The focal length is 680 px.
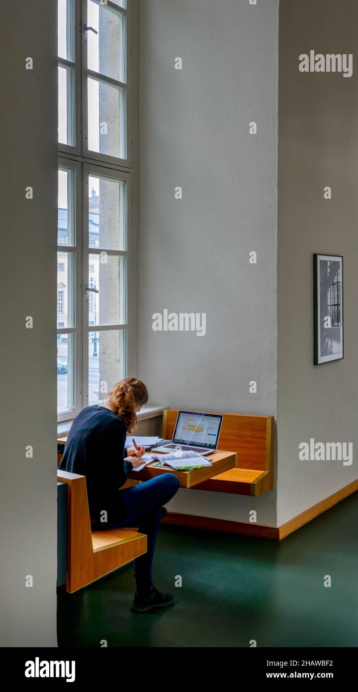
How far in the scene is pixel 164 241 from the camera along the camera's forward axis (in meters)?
5.42

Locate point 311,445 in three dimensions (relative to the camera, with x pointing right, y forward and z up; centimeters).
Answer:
(105, 543, -79)

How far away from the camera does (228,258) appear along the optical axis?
16.8 ft

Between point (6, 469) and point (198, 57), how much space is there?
3.73m

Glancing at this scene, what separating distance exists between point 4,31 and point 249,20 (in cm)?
277

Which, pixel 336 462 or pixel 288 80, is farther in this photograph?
pixel 336 462

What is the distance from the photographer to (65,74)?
4.75 meters

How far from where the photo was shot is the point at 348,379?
20.1ft

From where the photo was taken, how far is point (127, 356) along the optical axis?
5.43 meters

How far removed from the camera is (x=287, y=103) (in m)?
4.93

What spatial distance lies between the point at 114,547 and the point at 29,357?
47.0 inches

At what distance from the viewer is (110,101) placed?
17.0ft

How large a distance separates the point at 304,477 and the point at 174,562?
136cm

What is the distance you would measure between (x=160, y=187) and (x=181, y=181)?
192 millimetres

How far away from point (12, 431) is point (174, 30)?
3824 mm

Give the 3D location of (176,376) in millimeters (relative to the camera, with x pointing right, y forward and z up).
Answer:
(-22, 5398, -238)

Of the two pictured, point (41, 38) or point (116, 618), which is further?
point (116, 618)

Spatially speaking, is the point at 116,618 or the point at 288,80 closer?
the point at 116,618

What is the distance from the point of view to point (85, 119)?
4.87 metres

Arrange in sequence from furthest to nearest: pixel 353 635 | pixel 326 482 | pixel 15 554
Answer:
1. pixel 326 482
2. pixel 353 635
3. pixel 15 554

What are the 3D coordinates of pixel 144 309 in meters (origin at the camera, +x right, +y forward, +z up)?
(-0.28, 5.51, 0.30)

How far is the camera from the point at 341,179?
5855 mm

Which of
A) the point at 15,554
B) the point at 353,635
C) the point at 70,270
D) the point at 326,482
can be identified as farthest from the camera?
the point at 326,482
